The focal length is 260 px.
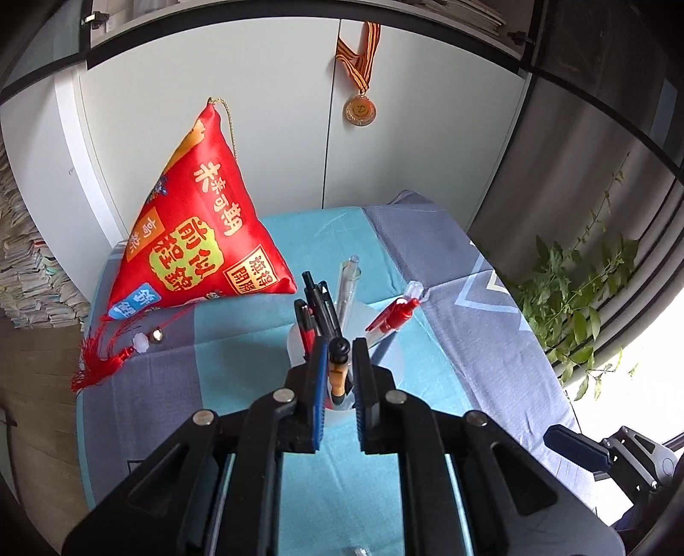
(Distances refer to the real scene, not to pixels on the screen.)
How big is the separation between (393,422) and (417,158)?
648mm

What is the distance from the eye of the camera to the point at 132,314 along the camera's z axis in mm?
190

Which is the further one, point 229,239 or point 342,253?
point 342,253

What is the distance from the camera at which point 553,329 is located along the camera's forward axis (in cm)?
46.6

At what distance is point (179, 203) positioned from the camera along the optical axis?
7.02 inches

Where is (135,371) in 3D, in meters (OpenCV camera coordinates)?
(-0.221, 0.098, 0.200)

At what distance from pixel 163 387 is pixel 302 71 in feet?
1.729

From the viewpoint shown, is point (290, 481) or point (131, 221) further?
point (131, 221)

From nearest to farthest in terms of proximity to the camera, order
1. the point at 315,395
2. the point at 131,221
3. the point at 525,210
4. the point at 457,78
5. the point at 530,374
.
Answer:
the point at 315,395 < the point at 530,374 < the point at 457,78 < the point at 131,221 < the point at 525,210

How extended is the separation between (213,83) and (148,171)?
0.233m

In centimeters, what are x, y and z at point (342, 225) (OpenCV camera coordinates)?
(-0.1, -7.9, 37.7)

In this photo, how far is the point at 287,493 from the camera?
0.530ft

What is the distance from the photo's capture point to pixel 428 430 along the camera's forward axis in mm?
63

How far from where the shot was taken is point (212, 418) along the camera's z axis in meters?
0.066

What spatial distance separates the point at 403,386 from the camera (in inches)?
9.33

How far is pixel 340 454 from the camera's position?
191 mm

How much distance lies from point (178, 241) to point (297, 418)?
0.180m

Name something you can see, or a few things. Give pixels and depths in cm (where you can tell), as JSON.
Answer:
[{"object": "cup", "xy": [337, 414]}, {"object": "orange pen", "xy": [336, 376], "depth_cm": 12.7}, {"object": "tassel", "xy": [100, 363]}, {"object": "red pyramid-shaped cushion", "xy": [201, 222], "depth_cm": 19.0}, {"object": "medal", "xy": [361, 110], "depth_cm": 44.7}, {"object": "red pen", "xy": [391, 316], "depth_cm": 14.4}]
